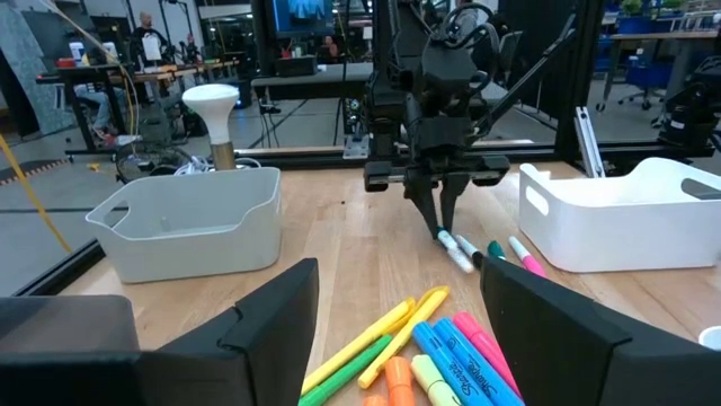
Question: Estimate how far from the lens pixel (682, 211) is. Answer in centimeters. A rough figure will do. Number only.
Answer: 35

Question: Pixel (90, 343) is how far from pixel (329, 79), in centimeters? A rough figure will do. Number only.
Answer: 97

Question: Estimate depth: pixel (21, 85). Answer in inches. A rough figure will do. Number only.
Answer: 140

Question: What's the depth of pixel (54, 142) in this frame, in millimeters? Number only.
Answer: 3756

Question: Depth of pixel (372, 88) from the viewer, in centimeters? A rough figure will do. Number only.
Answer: 67

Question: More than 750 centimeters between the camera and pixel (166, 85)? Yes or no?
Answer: No

